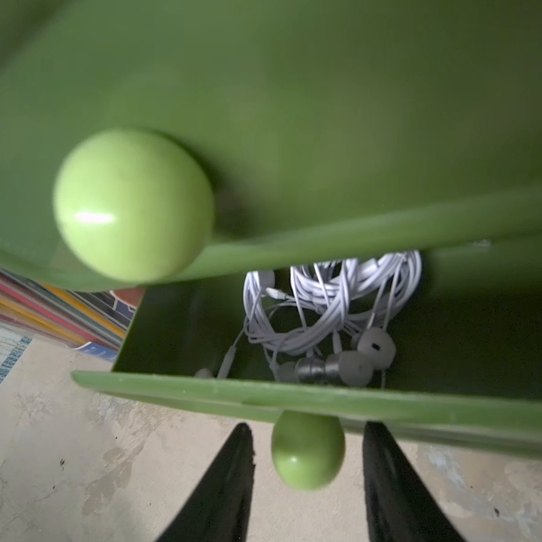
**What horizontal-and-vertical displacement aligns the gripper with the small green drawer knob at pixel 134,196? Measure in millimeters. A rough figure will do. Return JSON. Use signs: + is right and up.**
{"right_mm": -26, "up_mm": 76}

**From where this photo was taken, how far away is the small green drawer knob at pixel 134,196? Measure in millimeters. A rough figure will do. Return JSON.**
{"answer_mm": 45}

